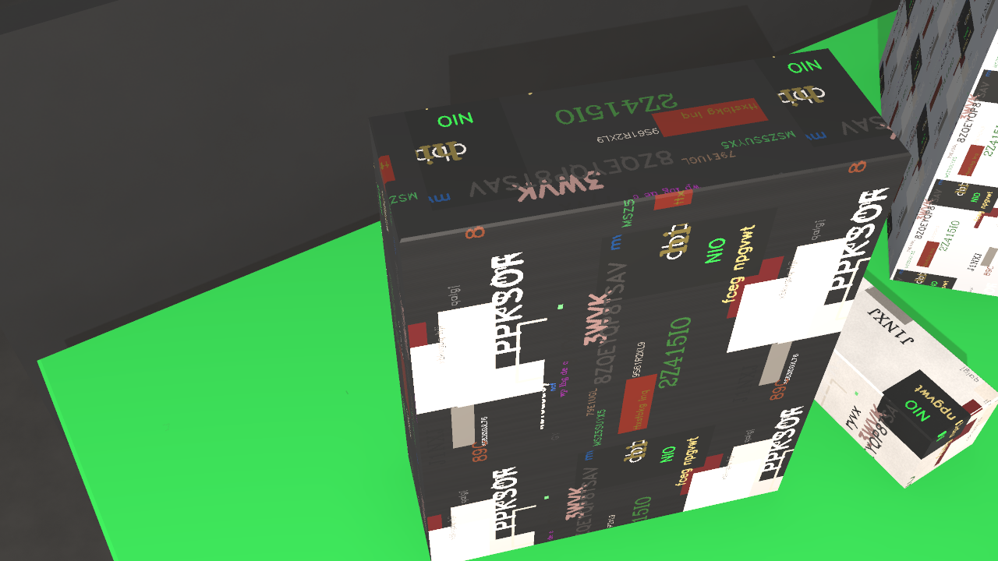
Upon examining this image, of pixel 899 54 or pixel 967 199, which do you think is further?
pixel 899 54

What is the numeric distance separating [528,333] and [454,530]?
0.124 metres

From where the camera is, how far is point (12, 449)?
4.358ft

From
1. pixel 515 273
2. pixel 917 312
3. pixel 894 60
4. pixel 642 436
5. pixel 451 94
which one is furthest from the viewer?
pixel 894 60

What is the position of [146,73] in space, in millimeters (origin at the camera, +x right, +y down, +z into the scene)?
(-166, -97, 478)

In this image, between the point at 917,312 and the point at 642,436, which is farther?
the point at 917,312

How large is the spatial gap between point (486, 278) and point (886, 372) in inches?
9.41

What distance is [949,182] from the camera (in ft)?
1.636

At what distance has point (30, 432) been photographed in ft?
4.414

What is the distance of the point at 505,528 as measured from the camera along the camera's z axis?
1.412ft

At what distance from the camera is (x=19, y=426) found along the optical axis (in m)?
1.352

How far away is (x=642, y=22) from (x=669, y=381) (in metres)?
0.331

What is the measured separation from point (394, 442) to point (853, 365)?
21.6 centimetres

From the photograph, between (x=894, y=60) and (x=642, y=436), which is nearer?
(x=642, y=436)

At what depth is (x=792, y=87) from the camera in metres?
0.338

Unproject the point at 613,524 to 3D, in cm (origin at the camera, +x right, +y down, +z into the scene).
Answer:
(5.1, 10.9, 45.2)

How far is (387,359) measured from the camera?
0.517m

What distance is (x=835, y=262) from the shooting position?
1.140 feet

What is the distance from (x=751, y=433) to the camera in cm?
42.1

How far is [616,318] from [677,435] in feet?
0.294

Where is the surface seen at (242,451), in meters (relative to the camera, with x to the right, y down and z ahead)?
(-0.121, 0.081, 0.481)

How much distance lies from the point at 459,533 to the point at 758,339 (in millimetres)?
149

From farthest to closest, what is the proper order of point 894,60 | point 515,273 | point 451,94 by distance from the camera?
point 894,60, point 451,94, point 515,273
